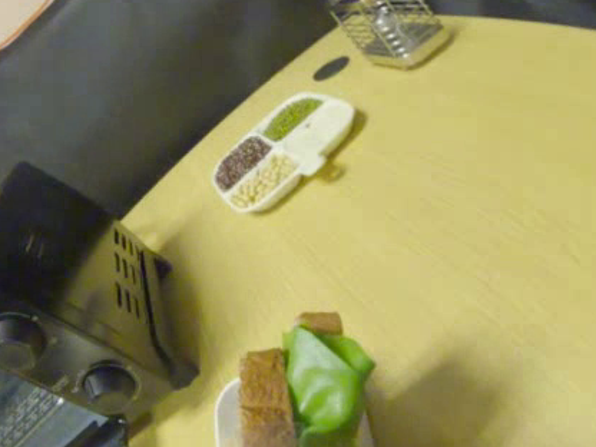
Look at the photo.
How much farther into the scene does the spot at x=288, y=90 lie than the spot at x=431, y=55? Tell me briefly. Looks like 5.5 in.
Is the spot at x=387, y=323 nearer to the camera than the spot at x=454, y=367, or the other way round? Answer in a sentence. The spot at x=454, y=367 sits closer.
If you measured straight from the spot at x=580, y=158 to the spot at x=431, y=55 with a ruler, what would you get? Tell me briefly. Roughly 10.6 in in a straight line.
For the spot at x=483, y=68 and the spot at x=513, y=156, whose distance to the camera is larger? Answer in a sentence. It would be the spot at x=483, y=68.
From the camera, how far is the spot at x=580, y=158? Tell me briefly. About 10.0 in from the camera.
